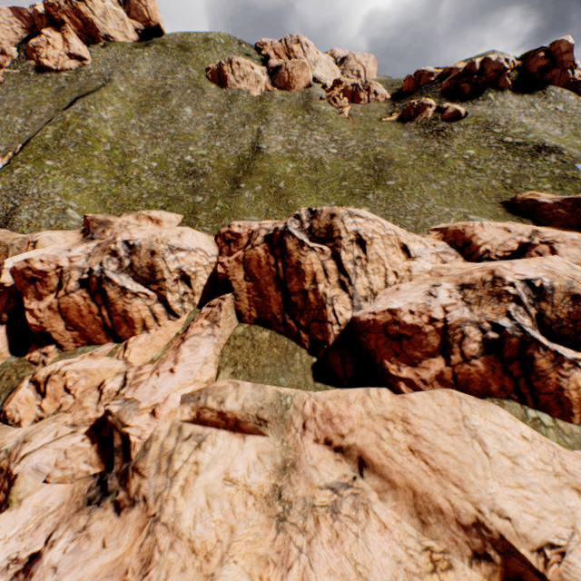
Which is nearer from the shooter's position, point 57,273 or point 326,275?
point 326,275

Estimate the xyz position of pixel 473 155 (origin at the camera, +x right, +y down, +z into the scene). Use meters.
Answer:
(26.51, -19.53, 42.09)

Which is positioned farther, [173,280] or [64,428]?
[173,280]

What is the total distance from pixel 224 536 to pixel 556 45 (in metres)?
80.3

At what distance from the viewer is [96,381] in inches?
855

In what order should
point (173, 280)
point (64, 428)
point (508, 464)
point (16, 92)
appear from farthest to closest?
point (16, 92), point (173, 280), point (64, 428), point (508, 464)

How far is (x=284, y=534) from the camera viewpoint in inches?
476

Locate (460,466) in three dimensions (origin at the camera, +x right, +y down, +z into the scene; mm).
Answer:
(8148, 8409, 13906)

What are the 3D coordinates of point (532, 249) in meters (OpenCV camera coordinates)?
(21.24, -3.63, 25.50)

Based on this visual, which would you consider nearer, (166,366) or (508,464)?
(508,464)

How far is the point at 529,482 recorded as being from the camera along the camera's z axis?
13.1 meters

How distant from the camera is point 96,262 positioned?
25.1m

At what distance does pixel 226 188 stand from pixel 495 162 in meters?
37.9

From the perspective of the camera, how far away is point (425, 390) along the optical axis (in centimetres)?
1761

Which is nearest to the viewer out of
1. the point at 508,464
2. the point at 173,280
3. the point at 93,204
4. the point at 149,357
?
the point at 508,464

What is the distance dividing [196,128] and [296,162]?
24.5m

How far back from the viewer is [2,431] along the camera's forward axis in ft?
64.8

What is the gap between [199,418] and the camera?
17.4 metres

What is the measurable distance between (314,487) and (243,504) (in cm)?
346

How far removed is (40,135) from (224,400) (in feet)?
190

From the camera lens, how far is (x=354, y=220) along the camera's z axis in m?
25.2

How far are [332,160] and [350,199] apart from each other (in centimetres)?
1311

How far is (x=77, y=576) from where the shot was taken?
12008mm
